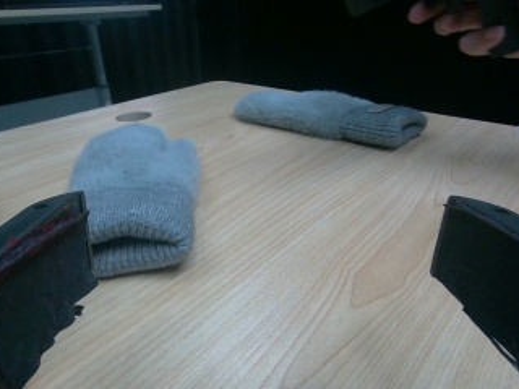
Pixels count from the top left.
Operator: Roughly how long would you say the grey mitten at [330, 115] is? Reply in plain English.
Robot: I'd guess 21.0 centimeters.
